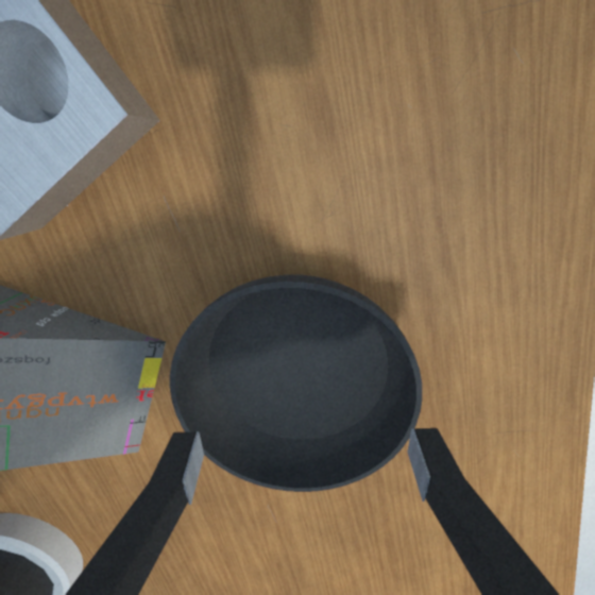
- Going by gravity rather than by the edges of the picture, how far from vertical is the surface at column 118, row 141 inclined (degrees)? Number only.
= 0
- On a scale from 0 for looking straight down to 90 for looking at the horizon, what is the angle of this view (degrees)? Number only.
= 22
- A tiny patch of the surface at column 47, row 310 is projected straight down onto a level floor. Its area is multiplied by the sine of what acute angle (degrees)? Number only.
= 0
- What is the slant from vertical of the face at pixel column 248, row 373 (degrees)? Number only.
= 90
